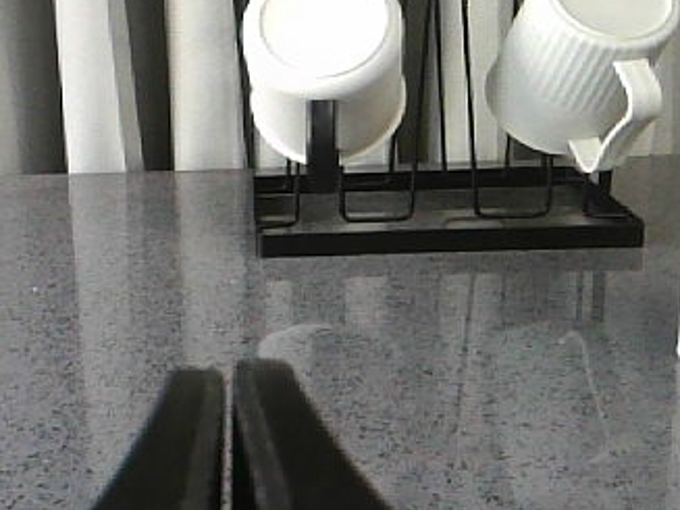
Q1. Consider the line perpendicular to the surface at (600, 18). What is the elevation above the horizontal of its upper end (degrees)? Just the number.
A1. 47

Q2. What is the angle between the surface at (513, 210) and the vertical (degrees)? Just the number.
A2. 87

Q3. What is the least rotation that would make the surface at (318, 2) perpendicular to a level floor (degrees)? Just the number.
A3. 39

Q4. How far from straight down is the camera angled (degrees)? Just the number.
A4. 69

